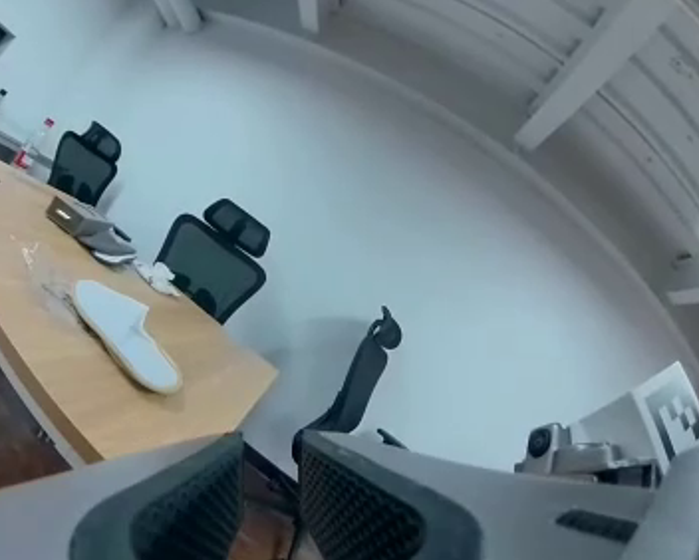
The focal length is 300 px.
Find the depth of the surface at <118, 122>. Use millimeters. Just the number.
1856
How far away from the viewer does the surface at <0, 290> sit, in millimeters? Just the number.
224
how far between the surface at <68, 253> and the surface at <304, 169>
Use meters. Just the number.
1.635
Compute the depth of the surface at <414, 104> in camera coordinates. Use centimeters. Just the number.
207.4
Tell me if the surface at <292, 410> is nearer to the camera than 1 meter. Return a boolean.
False
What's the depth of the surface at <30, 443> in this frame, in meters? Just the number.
0.582
